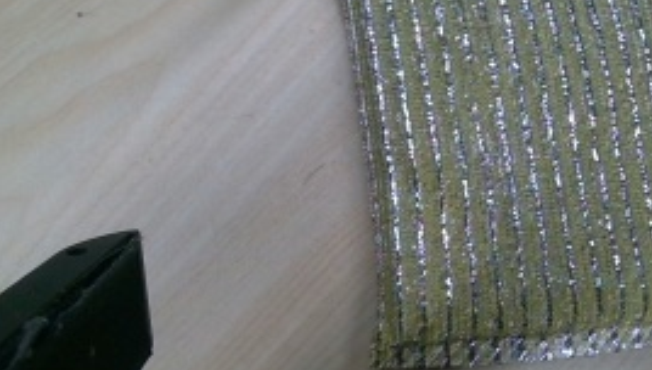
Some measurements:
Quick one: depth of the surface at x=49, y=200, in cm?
16.0 cm
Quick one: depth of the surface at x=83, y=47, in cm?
17.0 cm
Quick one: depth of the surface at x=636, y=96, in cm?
14.7 cm
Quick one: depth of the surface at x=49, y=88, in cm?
16.8 cm
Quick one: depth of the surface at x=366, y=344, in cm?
14.6 cm
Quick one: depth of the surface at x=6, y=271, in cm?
15.6 cm
